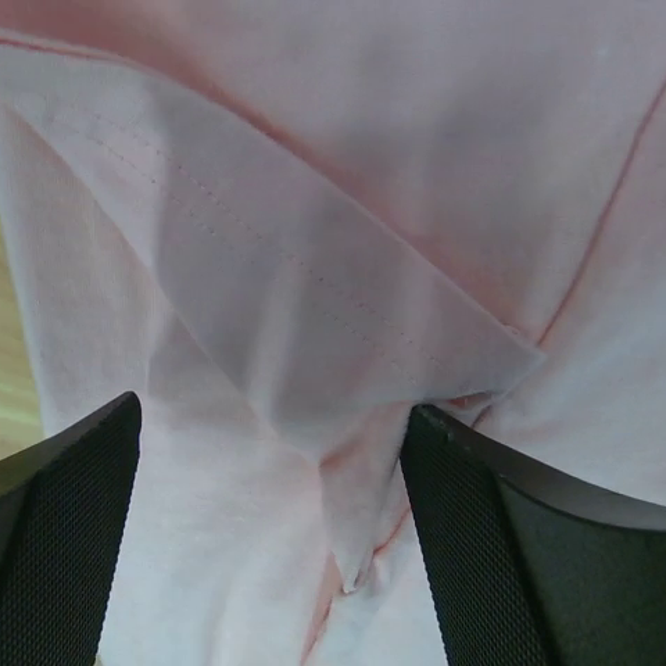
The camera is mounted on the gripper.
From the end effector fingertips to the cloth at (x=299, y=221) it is 5.2 cm.
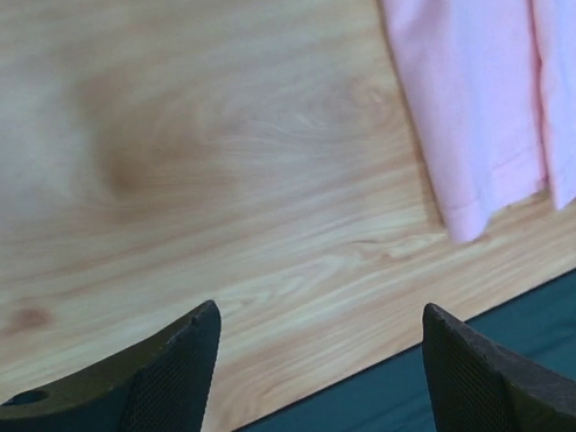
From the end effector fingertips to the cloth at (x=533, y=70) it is 21.1 cm.
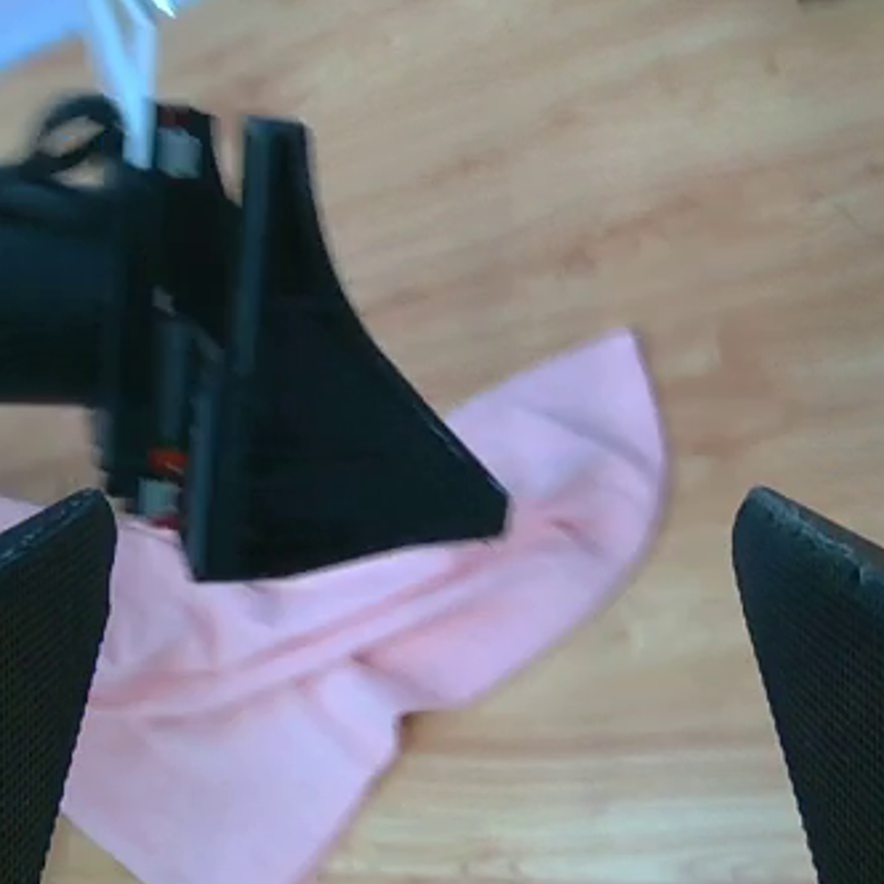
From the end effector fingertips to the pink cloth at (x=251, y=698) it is 43.0 cm.
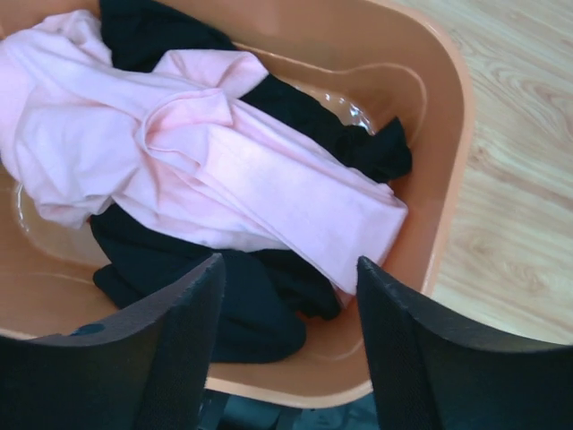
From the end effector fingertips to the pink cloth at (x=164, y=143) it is 15.5 cm.
